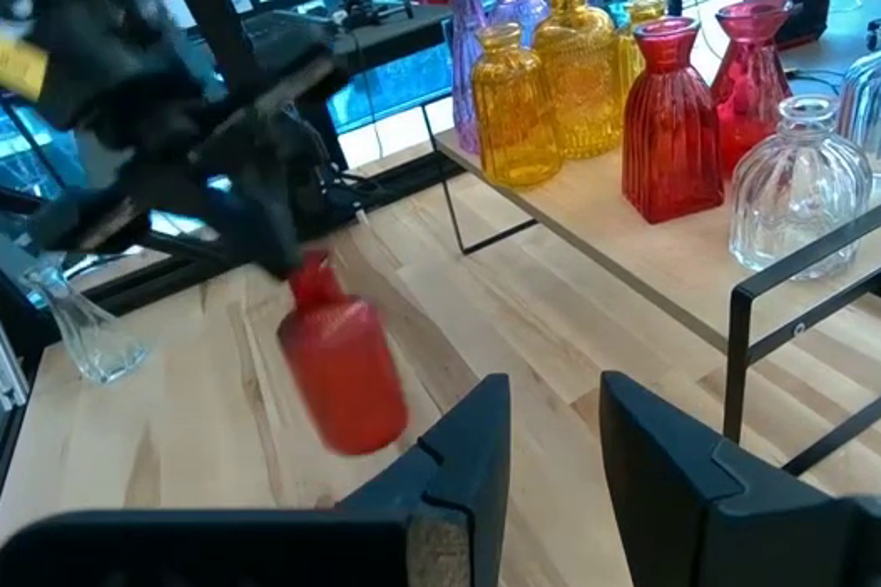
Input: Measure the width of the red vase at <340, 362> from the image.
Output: The red vase at <340, 362>: about 0.057 m.
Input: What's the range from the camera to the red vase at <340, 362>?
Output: Its depth is about 0.308 m.
